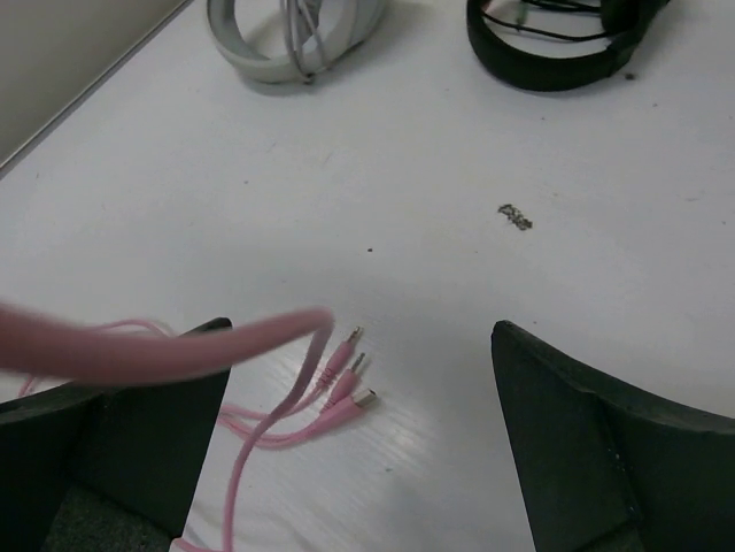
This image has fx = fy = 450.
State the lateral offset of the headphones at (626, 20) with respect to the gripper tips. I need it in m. Estimate: 0.207 m to the right.
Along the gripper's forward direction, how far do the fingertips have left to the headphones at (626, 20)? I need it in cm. That'd be 31.3 cm.
